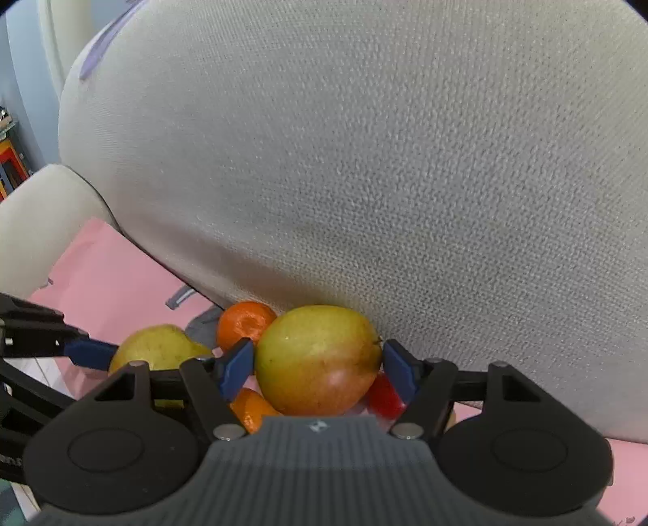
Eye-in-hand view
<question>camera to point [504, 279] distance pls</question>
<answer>about 11.6 cm</answer>
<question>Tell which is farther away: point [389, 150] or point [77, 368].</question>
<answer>point [77, 368]</answer>
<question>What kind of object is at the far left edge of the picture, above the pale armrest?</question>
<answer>Some books</answer>
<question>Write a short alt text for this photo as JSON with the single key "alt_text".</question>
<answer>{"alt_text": "A black and blue robot gripper reaching toward a group of colorful fruit on a pink cloth, in front of a pale woven seat back."}</answer>
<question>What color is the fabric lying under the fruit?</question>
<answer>Pink</answer>
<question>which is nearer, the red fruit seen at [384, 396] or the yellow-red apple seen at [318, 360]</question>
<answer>the yellow-red apple</answer>
